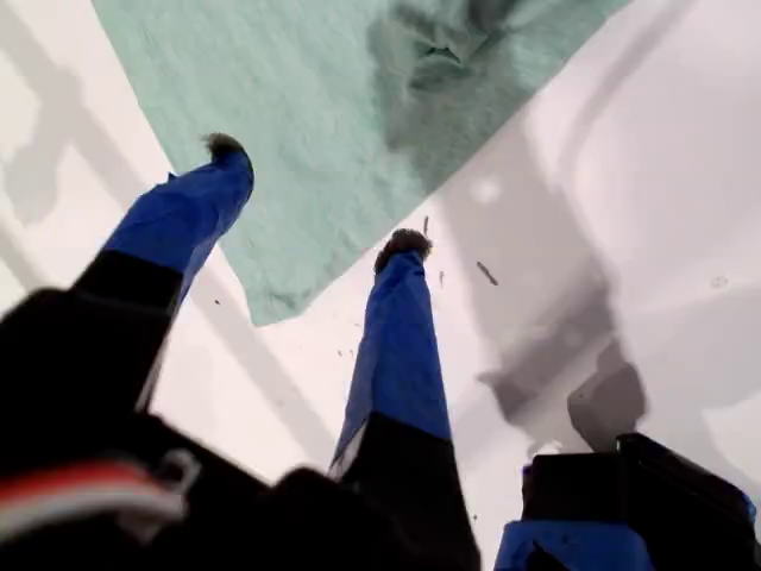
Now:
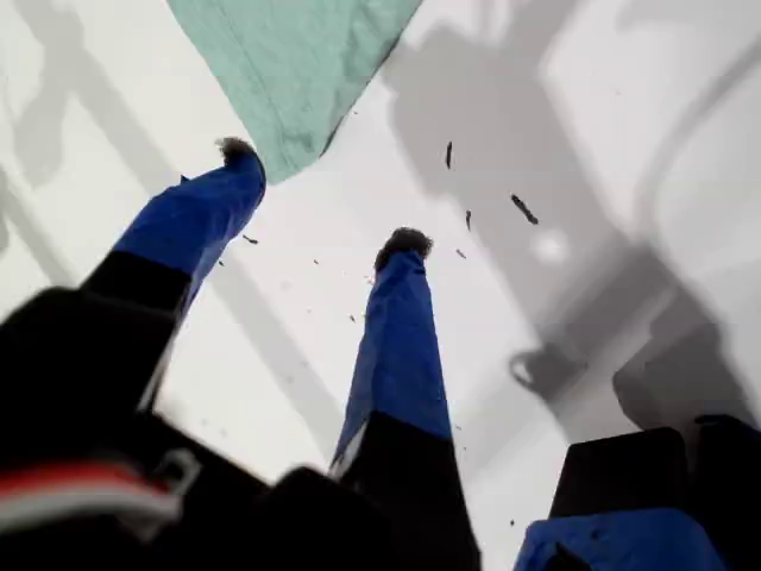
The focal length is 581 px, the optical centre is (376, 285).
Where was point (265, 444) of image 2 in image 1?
[258, 459]
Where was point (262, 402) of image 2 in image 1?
[255, 422]
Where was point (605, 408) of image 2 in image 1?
[559, 423]
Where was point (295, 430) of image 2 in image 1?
[287, 446]
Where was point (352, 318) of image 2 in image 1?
[339, 352]
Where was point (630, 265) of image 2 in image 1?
[578, 311]
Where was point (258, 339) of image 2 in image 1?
[252, 366]
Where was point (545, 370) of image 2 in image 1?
[510, 393]
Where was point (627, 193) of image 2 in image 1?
[574, 255]
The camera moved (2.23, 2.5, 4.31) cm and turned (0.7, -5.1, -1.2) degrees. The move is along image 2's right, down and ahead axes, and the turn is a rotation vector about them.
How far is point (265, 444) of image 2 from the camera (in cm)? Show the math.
In image 1: (258, 459)
Lens distortion: small
With the camera's turn undone = (258, 459) rotated by (-0.7, 5.1, 1.2) degrees = (307, 462)
Shift in x = 307 - 265 = 42 px
Pixels from centre = 307 - 376 = -69 px
Depth = (focal length × move right - pixels from centre × move ahead) / shift = (581 × 2.23 - (-69) × 4.31) / 42 = (1295.63 - (-297.39)) / 42 = 1593.02 / 42 = 37.9 cm
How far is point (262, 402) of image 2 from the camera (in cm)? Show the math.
In image 1: (255, 422)
Lens distortion: small
With the camera's turn undone = (255, 422) rotated by (-0.7, 5.1, 1.2) degrees = (305, 425)
Shift in x = 305 - 262 = 43 px
Pixels from centre = 305 - 376 = -71 px
Depth = (focal length × move right - pixels from centre × move ahead) / shift = (581 × 2.23 - (-71) × 4.31) / 43 = (1295.63 - (-306.01)) / 43 = 1601.64 / 43 = 37.2 cm
